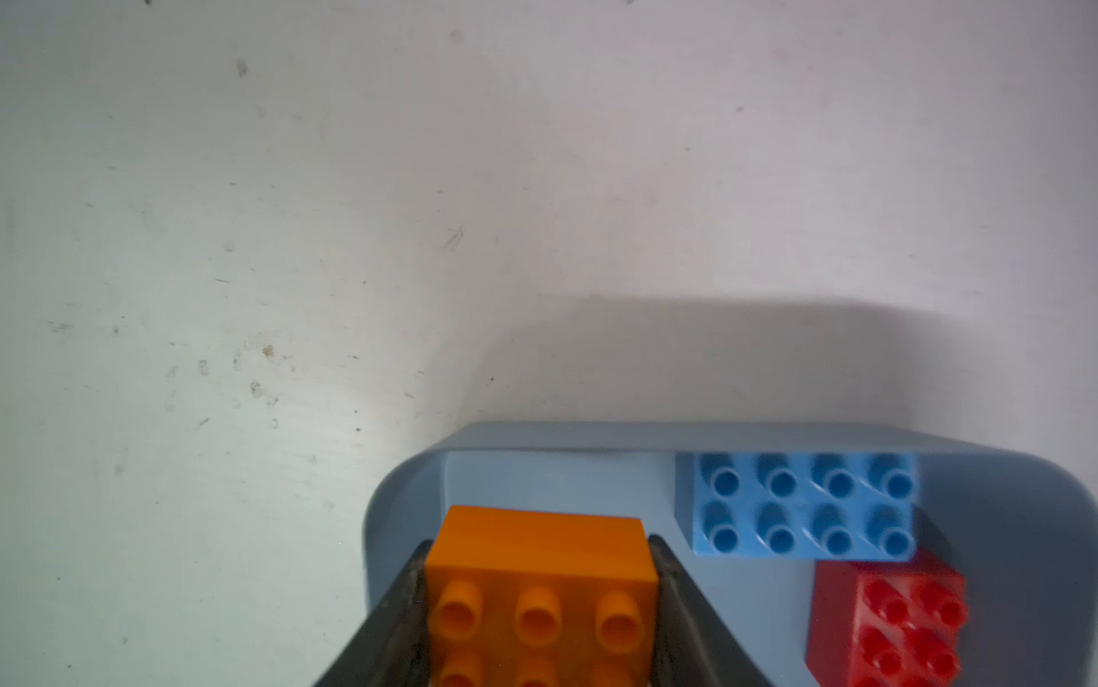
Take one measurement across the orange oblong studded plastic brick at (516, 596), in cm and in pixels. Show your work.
Physical size ≈ 4.6 cm
Edges: (428, 596), (656, 596)
Apparent size = 656 − 428 = 228 px
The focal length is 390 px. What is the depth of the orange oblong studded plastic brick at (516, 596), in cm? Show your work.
Distance = focal length × physical size / apparent size = 390 × 4.6 / 228 = 7.9 cm
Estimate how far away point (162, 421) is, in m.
0.15
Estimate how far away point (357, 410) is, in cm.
14.3
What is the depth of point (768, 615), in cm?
14.4
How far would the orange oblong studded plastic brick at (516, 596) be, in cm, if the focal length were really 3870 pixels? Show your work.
Distance = focal length × physical size / apparent size = 3870 × 4.6 / 228 = 78.1 cm
